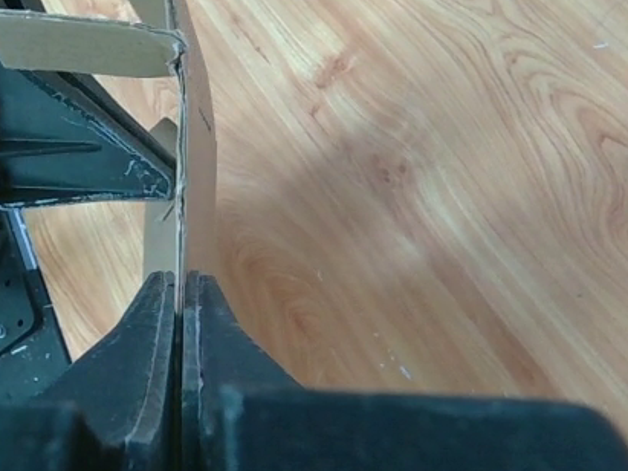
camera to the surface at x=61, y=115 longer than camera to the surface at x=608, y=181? no
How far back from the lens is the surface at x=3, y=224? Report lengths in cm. ~53.2 centimeters
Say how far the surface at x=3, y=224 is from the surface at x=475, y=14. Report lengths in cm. ~40.3 centimeters
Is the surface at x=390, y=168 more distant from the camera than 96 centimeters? no
